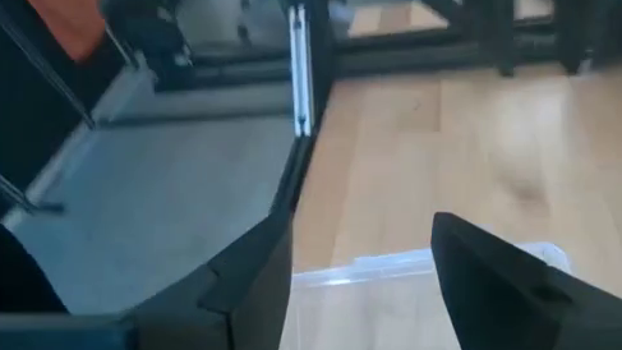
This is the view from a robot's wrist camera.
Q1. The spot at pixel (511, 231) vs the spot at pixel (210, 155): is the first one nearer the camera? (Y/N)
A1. Y

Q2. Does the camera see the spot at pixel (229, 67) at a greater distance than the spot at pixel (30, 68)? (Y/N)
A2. N

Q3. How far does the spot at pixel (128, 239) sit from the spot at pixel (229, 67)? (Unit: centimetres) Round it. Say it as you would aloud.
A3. One hundred twenty centimetres

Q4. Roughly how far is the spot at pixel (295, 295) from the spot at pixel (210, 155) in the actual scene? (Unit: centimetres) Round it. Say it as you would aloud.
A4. One hundred forty-nine centimetres

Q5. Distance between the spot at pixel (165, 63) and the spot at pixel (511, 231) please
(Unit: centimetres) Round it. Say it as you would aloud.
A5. Fifty-one centimetres

